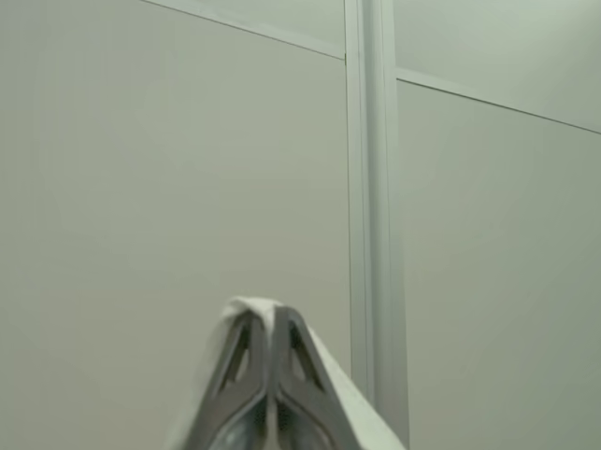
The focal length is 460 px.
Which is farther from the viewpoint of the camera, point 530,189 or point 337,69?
point 530,189

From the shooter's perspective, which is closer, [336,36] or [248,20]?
[248,20]

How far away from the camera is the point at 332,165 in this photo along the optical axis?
0.48 metres

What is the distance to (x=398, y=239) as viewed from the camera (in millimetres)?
496

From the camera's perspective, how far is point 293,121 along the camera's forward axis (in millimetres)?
474

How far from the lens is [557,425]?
519mm

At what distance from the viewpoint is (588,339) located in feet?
1.87

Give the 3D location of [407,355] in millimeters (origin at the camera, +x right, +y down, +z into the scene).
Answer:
(108, 132, 466)

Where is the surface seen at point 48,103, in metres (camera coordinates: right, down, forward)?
(-0.205, -0.100, 0.375)

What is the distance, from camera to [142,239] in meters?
0.38

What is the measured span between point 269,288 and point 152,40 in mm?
250

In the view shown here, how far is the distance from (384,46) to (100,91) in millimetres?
322

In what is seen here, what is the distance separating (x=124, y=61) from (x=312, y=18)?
0.21 meters

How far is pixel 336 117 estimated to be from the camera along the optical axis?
1.639 ft

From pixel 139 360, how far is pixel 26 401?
8.3 centimetres

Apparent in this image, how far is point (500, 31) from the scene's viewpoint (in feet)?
2.10
